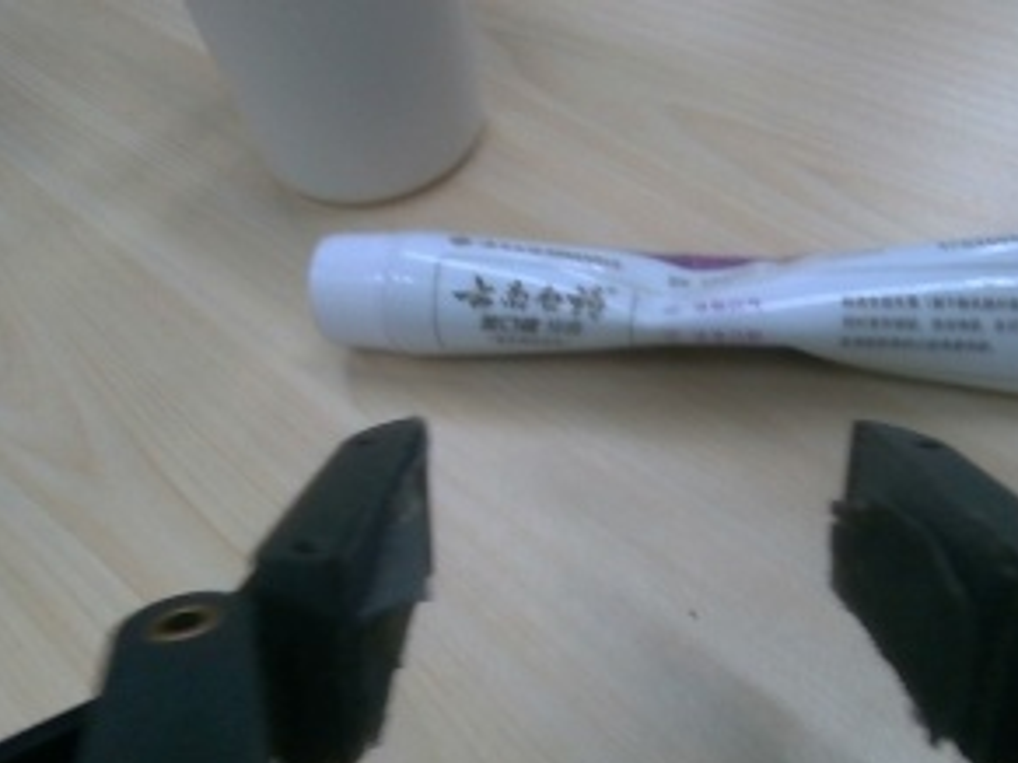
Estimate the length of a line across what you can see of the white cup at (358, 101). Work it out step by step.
Real span ~ 6.7 cm
Endpoints: (236, 101), (477, 101)
Span in pixels = 477 - 236 = 241 px
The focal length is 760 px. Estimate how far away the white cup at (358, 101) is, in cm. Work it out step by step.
Distance = focal length * real span / span in pixels = 760 * 6.7 / 241 = 21.1 cm
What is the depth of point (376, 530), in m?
0.07
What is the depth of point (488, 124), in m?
0.25
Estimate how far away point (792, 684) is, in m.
0.14
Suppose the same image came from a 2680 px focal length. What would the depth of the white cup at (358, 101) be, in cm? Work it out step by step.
Distance = focal length * real span / span in pixels = 2680 * 6.7 / 241 = 74.5 cm
